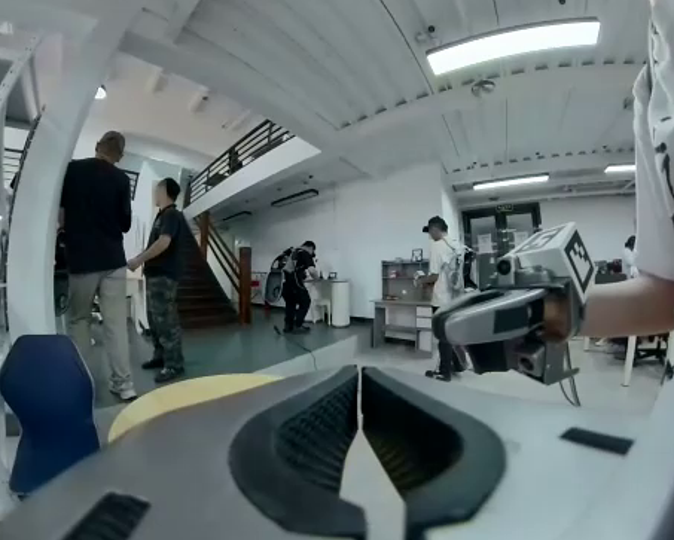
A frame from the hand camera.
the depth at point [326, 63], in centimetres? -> Roughly 151.9 centimetres.
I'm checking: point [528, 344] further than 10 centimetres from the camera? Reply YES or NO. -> YES.
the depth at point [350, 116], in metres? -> Roughly 2.273 metres.
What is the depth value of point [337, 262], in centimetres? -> Roughly 401.2 centimetres.
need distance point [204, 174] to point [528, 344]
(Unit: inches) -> Roughly 291.7 inches.
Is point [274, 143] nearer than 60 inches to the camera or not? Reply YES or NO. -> NO.
